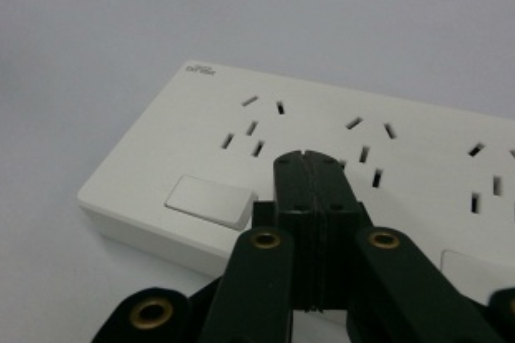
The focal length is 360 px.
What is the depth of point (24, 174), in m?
0.167
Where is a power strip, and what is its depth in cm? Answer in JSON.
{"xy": [419, 151], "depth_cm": 12.8}
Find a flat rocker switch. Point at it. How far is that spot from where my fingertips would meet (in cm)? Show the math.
Where the fingertips would meet: at (301, 179), depth ≈ 11.2 cm
Flat rocker switch: at (206, 201), depth ≈ 12.1 cm
Forward = object depth - fingertip depth = 12.1 - 11.2 = 0.9 cm
Right of the fingertips ≈ -3.1 cm
Down from the fingertips ≈ 0.8 cm
Distance = √(forward² + right² + down²) = √(0.9² + (-3.1)² + 0.8²) = 3.3 cm
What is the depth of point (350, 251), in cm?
7.3
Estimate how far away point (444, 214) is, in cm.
11.2
